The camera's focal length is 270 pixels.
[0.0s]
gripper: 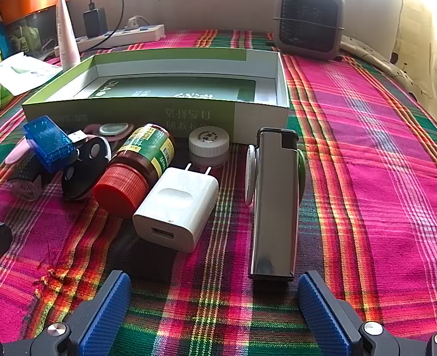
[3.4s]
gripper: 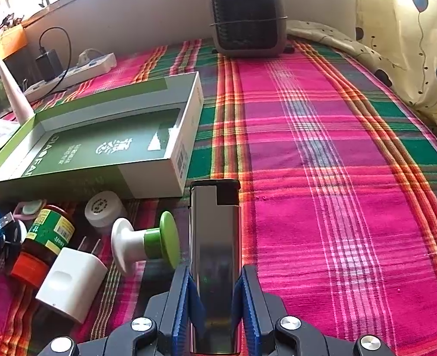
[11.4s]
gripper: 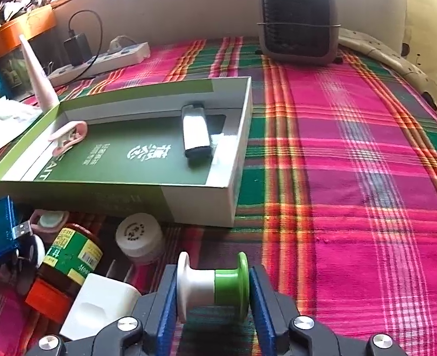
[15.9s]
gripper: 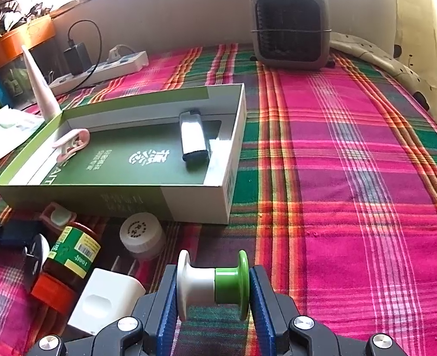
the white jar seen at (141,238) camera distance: 15.3 centimeters
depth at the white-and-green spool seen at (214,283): 10.6 centimeters
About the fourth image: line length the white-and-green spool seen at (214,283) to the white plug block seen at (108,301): 6.3 centimeters
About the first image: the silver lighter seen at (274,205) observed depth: 12.4 centimeters
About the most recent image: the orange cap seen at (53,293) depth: 12.1 centimeters
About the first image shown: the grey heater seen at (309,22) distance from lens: 36.7 centimeters
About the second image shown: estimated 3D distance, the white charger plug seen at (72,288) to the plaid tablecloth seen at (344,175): 19.4 centimeters
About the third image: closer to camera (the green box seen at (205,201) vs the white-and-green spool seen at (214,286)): The white-and-green spool
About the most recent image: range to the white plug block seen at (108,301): 12.2 centimeters
